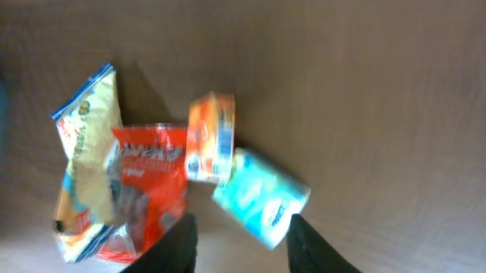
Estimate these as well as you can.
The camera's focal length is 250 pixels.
To face the packet at (x=211, y=110) head-on, the hand should translate 2.7 centimeters to the left and 0.0 centimeters up.
Ignoring sideways offset, the packet at (x=211, y=110) is ahead of the fingertips along the tool axis by 13.8 centimeters.
